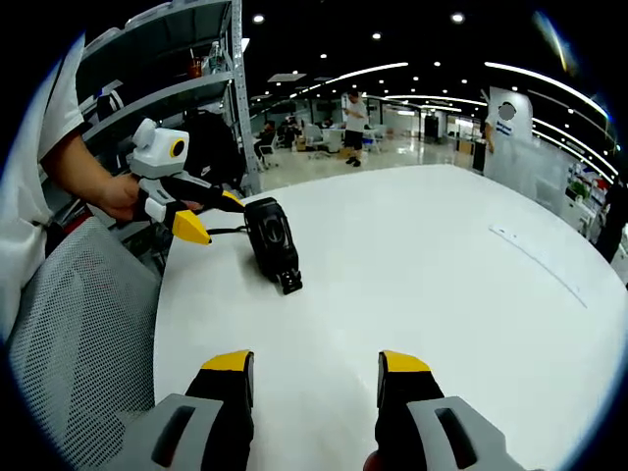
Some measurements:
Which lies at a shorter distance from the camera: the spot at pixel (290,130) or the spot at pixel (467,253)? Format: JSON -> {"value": "spot at pixel (467,253)"}
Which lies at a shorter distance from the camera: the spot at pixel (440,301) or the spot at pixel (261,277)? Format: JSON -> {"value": "spot at pixel (440,301)"}
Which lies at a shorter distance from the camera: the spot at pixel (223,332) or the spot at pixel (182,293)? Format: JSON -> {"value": "spot at pixel (223,332)"}
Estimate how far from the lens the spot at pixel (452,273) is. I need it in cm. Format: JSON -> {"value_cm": 23.3}
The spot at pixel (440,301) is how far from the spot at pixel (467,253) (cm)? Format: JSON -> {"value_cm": 12.6}
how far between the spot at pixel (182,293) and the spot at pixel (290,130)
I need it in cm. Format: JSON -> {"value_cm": 562.5}
